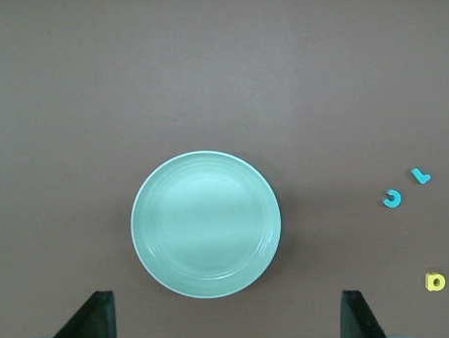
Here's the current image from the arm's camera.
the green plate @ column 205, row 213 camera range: 529 millimeters
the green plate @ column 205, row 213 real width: 197 millimeters
